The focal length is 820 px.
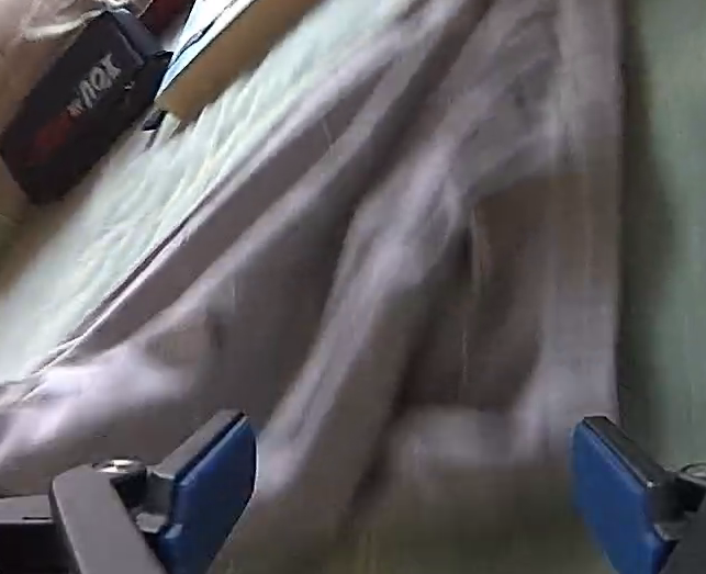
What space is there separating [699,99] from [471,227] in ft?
0.249

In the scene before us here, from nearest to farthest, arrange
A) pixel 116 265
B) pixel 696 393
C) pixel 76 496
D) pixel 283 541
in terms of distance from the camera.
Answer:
pixel 76 496, pixel 696 393, pixel 283 541, pixel 116 265

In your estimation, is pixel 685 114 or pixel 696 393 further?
pixel 685 114

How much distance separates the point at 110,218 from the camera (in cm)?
57.0

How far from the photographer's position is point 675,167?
20.7 cm

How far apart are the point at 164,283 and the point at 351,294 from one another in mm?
155

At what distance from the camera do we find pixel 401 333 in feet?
0.712

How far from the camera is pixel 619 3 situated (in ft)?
0.832

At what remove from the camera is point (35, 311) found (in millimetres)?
598

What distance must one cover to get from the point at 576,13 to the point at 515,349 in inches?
4.92

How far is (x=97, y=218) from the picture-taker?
0.594 m

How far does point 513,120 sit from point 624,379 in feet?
0.307

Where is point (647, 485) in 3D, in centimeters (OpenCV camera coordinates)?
(3.6, 2.5, 9.3)

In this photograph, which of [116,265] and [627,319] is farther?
[116,265]

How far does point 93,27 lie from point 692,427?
0.642 m

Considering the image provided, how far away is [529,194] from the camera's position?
220 millimetres

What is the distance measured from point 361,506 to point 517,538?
5.0 centimetres

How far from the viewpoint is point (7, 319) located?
0.661 meters

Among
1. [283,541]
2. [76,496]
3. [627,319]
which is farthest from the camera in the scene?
[283,541]

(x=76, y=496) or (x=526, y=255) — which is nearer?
(x=76, y=496)

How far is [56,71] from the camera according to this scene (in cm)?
69.9

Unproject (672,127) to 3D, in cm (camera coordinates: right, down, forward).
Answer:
(9.0, -4.5, 21.5)

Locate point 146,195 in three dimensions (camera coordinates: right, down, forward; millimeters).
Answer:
(-139, -60, 533)
